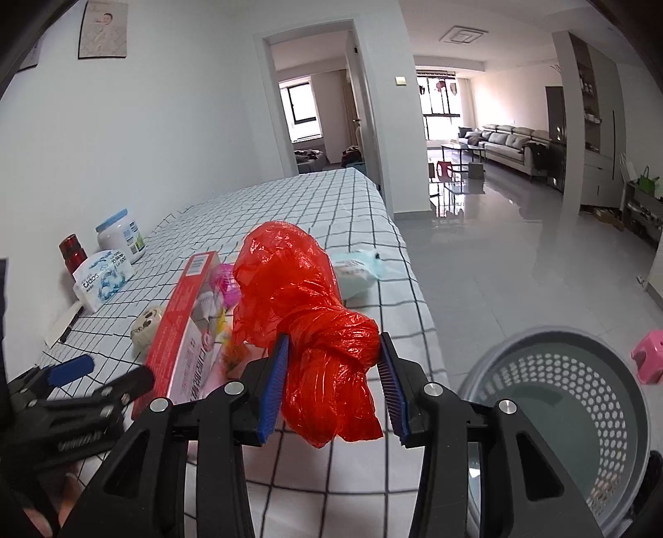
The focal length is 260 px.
Prompt: For my depth test, please say which of the spot at (533, 190) and the bin at (539, 333) is the farther object.
[a] the spot at (533, 190)
[b] the bin at (539, 333)
Response: a

Prompt: For my depth test, please say which of the red bag at (290, 282) and the pale packet at (356, 269) is the farther object.
[a] the pale packet
[b] the red bag
Response: a

Prompt: For my depth test, please say which of the spot at (215, 154) and the spot at (532, 210) is the farther object.
[a] the spot at (215, 154)
[b] the spot at (532, 210)
Response: b

